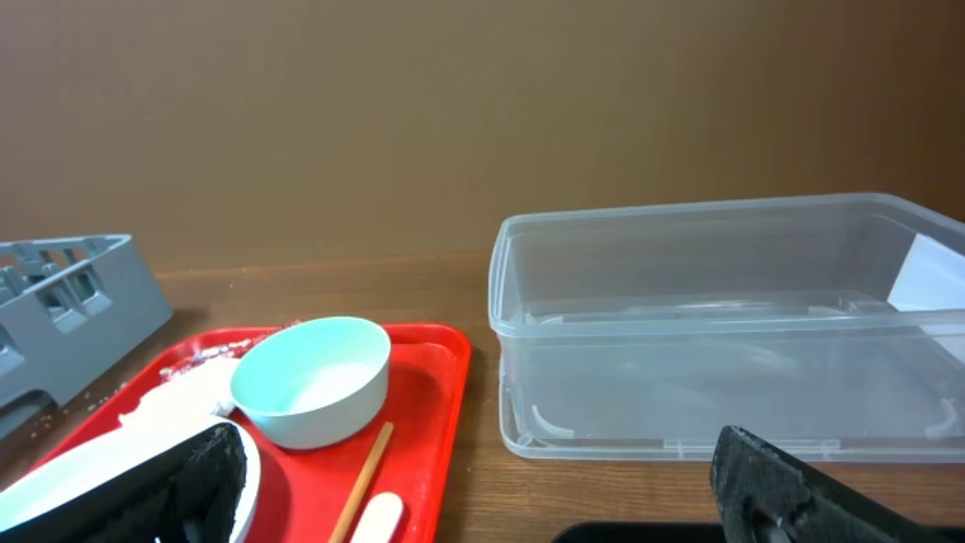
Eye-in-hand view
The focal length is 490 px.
For the wooden chopstick seen at 353,503, what's the left/right correction for the gripper, in centimetres?
About 7.7 centimetres left, I think.
If the end effector travels 33 centimetres straight along where it's pointed, does it stop short of the bowl seen at 309,379? Reply YES or NO.
NO
How far ahead along the tool axis is the wooden chopstick seen at 353,503 from the TCP, in centimetres?
I'd say 13.9 centimetres.
In the camera on the hand, the wooden chopstick seen at 353,503 is how much up or down from the gripper center line, in centimetres?
18.1 centimetres down in the tool frame.
What lateral correction lines the TCP up with the bowl seen at 309,379, in centimetres?
That's 14.1 centimetres left.
